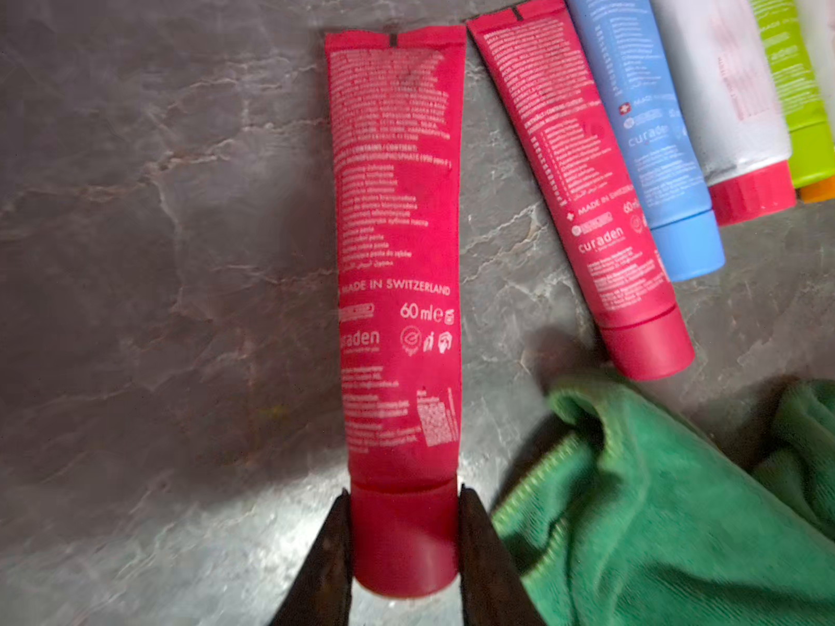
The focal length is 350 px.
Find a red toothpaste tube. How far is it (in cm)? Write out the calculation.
Location: (396, 243)
Edges: (395, 35), (395, 599)
Apparent size = 599 - 35 = 564 px
Real size ~ 15.3 cm
Depth = focal length * real size / apparent size = 350 * 15.3 / 564 = 9.5 cm
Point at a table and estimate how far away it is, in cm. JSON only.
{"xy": [97, 272], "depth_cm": 10.9}
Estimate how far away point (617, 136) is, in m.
0.14
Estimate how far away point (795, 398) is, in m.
0.18
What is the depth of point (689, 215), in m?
0.14
